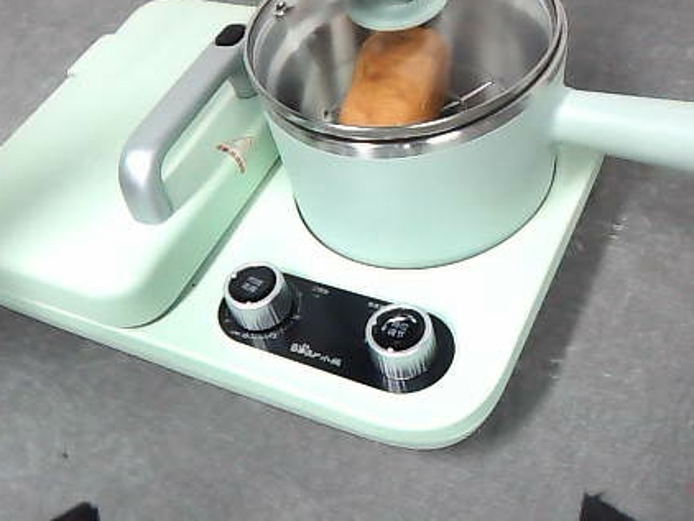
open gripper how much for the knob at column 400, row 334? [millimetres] 32 millimetres
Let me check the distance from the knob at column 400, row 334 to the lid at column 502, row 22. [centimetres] 17.3 centimetres
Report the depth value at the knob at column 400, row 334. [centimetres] 35.9 centimetres
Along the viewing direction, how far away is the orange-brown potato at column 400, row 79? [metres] 0.369 metres
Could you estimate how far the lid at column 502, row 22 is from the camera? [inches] 15.2 inches
